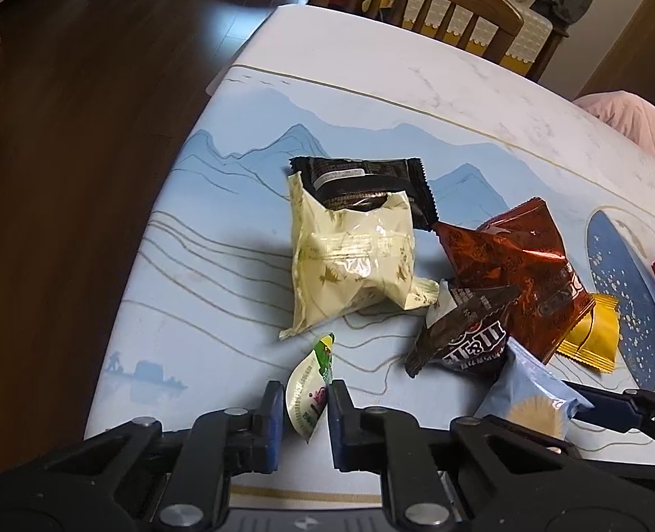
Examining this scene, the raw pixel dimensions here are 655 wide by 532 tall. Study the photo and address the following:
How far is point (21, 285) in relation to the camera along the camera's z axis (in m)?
0.88

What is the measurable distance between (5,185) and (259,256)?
1277 millimetres

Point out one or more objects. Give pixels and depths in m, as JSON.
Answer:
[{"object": "small jelly cup", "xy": [306, 395], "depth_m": 0.140}, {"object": "table", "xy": [366, 86], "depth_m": 0.334}]

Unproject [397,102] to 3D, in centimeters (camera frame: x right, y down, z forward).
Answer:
(6.0, -13.9, 33.4)

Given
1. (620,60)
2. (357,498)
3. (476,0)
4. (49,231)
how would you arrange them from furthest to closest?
(620,60)
(49,231)
(476,0)
(357,498)

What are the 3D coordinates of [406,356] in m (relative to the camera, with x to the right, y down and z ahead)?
(0.040, 0.044, 0.203)

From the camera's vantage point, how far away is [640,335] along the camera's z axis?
274 mm

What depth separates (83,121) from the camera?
1.23 m

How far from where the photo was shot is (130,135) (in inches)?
49.43

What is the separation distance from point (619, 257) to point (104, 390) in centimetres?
40.8

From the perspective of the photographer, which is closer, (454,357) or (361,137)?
(454,357)

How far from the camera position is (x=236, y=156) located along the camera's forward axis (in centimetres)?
24.6

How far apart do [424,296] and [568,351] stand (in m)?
0.12

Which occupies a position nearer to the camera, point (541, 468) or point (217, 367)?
point (541, 468)

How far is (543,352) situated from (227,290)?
168mm

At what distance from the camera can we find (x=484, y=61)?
460 mm

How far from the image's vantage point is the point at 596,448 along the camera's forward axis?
0.20 meters

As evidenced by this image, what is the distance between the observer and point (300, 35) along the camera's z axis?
360 millimetres
